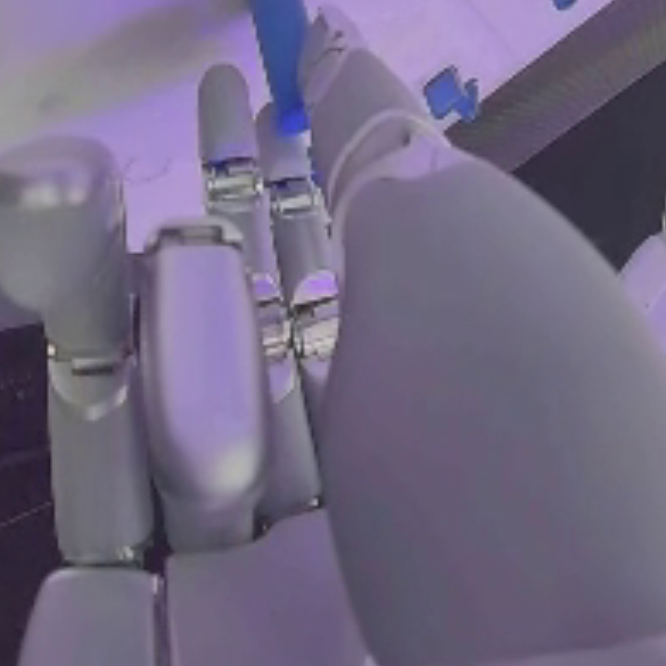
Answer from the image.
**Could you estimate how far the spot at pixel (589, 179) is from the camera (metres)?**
0.706m.

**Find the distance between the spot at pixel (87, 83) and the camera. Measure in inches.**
5.2in.

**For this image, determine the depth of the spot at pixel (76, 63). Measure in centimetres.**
12.2cm.

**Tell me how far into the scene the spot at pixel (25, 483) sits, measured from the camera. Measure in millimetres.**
685mm.

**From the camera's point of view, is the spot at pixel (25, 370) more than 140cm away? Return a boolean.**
False

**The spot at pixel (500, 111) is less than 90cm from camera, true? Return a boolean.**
True

